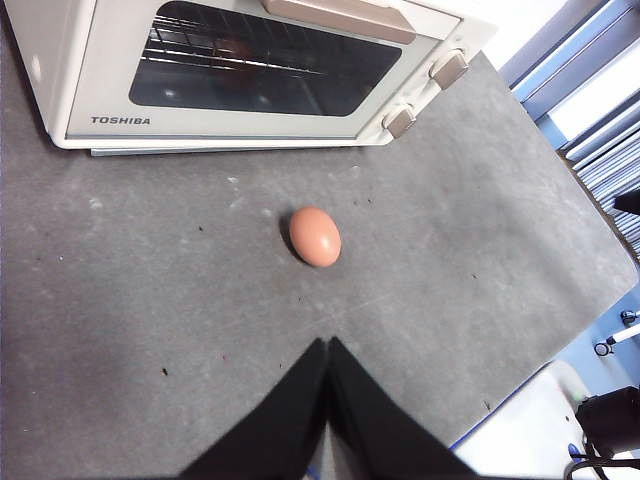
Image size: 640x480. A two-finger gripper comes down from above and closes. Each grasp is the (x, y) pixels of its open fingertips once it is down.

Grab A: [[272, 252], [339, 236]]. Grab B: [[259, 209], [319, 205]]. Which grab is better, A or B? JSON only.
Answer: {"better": "A", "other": "slips"}

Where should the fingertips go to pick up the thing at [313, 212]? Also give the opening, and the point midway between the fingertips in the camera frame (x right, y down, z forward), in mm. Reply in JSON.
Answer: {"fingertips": [[290, 209], [310, 275]], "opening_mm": 70, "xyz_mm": [-26, 1, 422]}

